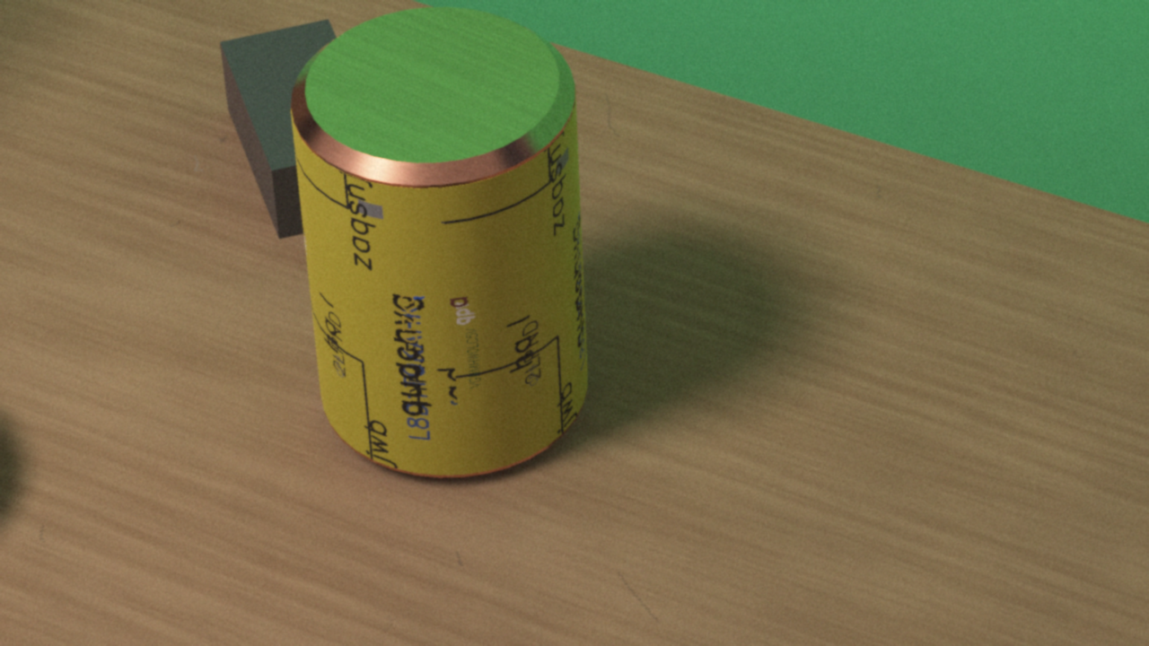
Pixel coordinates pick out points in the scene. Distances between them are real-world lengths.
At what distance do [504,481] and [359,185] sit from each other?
108mm

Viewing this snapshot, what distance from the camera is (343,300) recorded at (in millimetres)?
995

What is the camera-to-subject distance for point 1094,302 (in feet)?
3.52

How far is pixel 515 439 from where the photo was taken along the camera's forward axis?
1020 mm

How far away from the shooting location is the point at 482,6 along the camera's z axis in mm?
1314

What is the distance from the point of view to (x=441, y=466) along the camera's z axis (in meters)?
1.02

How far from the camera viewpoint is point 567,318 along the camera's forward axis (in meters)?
1.01

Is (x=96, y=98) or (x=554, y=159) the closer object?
(x=554, y=159)

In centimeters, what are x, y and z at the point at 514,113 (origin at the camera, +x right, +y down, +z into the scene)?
(-1.5, -5.4, 97.0)

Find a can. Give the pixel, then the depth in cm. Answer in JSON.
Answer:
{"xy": [443, 240], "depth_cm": 96.8}

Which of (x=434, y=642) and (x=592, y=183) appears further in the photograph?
(x=592, y=183)

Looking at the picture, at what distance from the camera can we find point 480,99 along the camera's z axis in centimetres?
97.5

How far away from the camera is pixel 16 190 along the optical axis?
1.13 metres

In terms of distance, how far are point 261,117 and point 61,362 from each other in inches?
3.82

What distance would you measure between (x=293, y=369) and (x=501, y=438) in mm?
78

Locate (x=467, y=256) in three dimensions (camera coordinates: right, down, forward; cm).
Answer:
(-2.8, -1.7, 97.3)

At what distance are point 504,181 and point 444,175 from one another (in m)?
0.02

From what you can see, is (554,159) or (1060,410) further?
(1060,410)
